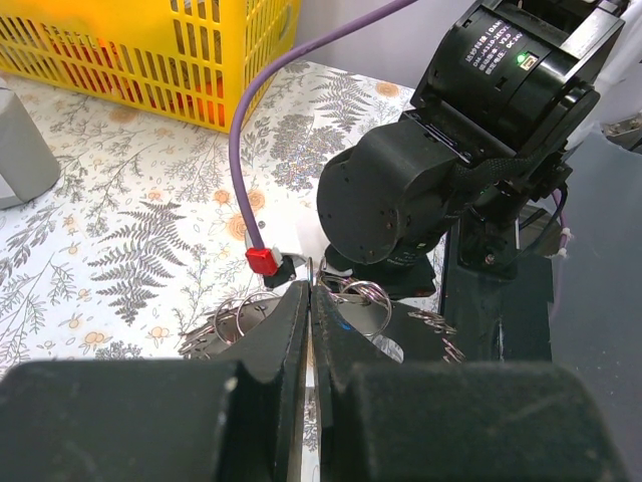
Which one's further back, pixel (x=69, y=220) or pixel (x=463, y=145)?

pixel (x=69, y=220)

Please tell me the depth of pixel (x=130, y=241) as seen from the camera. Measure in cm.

44

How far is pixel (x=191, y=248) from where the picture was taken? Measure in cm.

44

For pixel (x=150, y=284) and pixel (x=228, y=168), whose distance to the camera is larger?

pixel (x=228, y=168)

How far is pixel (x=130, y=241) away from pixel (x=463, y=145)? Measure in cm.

37

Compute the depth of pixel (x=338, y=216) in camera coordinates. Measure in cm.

22

